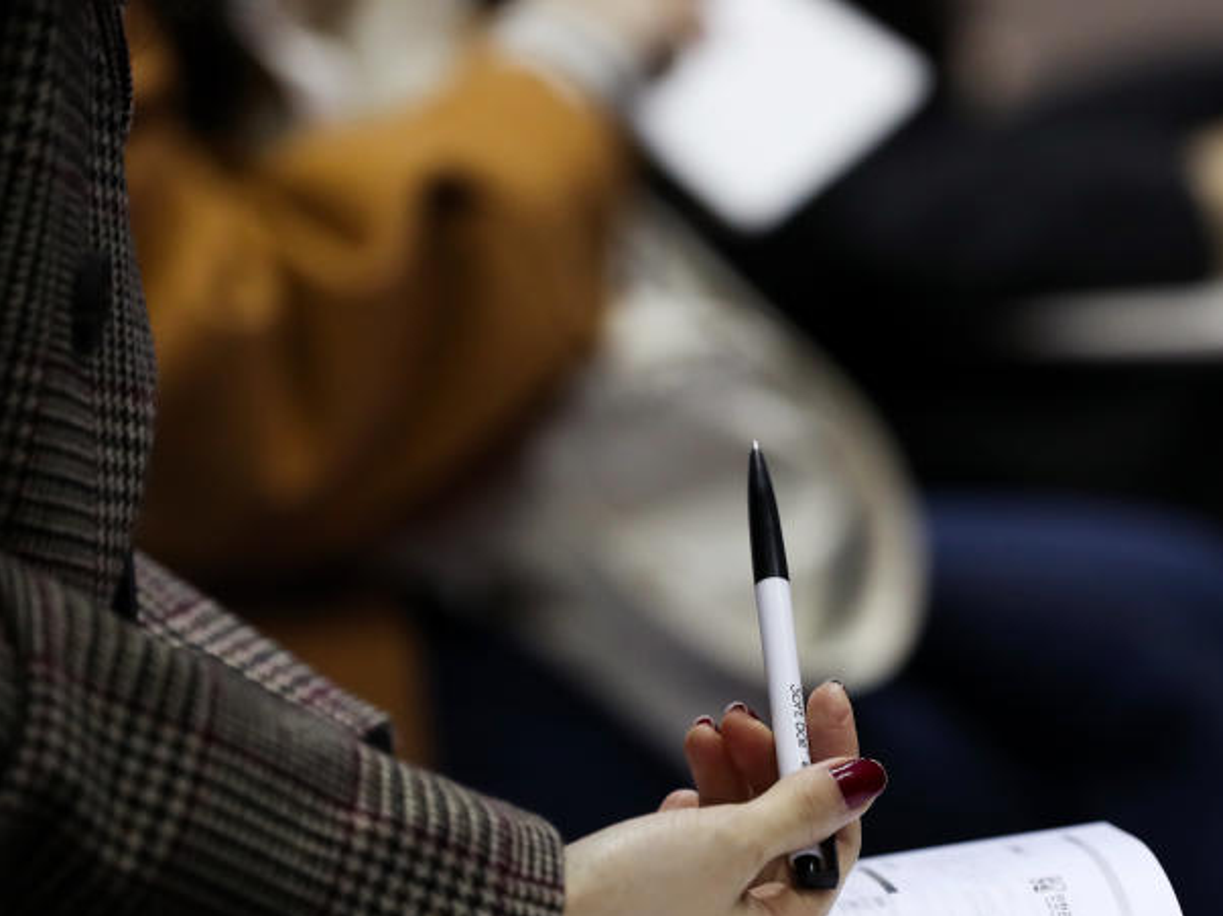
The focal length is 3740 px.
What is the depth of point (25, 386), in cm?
109.6
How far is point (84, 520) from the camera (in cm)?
111.3
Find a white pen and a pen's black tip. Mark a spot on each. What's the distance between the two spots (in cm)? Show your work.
White pen: at (783, 659), depth: about 116.2 cm
Pen's black tip: at (764, 522), depth: about 121.6 cm
Offset across the image: about 4.4 cm
Depth offset = 121.6 - 116.2 = 5.4 cm
Straight-line distance = sqrt(offset across the image^2 + depth offset^2) = sqrt(4.4^2 + 5.4^2) = 7.0 cm
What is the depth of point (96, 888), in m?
1.04
